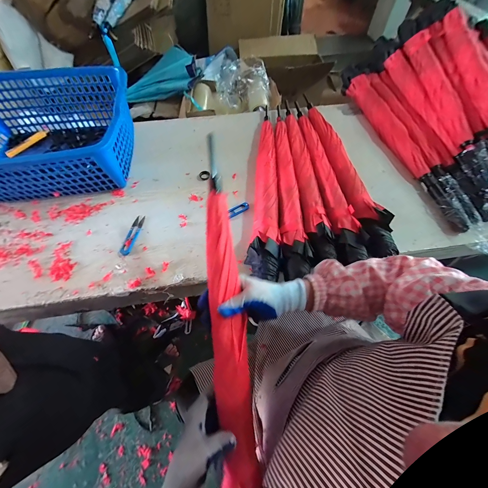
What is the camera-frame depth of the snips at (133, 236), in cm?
56.2
